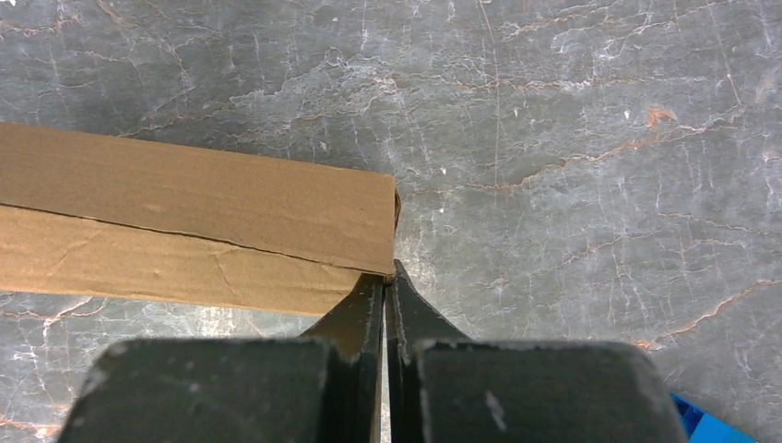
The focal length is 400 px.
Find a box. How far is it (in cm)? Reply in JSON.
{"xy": [145, 221], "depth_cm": 12.6}
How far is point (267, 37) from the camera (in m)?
0.230
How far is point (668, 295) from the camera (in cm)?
25.8
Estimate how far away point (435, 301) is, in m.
0.246
